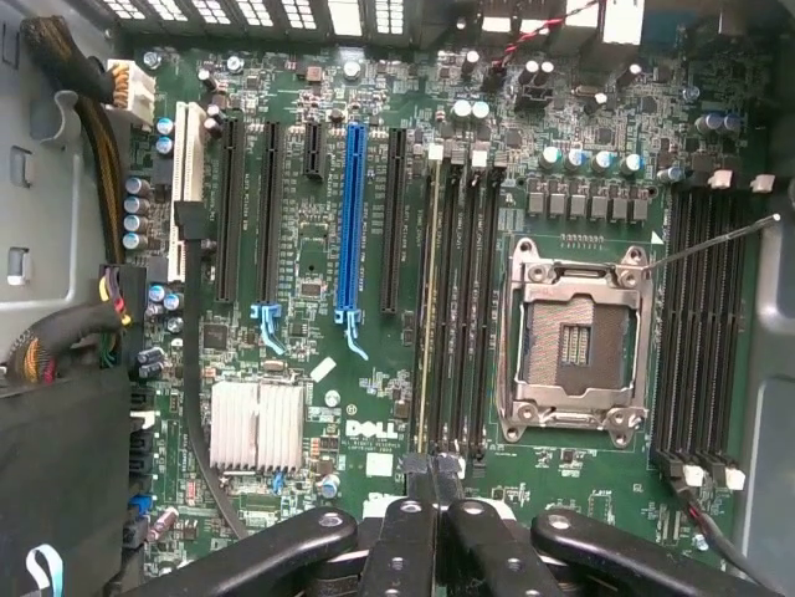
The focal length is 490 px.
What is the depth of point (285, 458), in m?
0.243
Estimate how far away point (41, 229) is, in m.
0.202
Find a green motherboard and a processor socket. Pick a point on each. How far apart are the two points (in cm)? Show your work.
Green motherboard: at (492, 177), depth ≈ 23.6 cm
Processor socket: at (575, 328), depth ≈ 24.8 cm
Offset in the image plane ≈ 8.6 cm
Depth offset = 24.8 - 23.6 = 1.2 cm
Total distance = √(offset in the image plane² + depth offset²) = √(8.6² + 1.2²) = 8.7 cm
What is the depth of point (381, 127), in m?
0.247
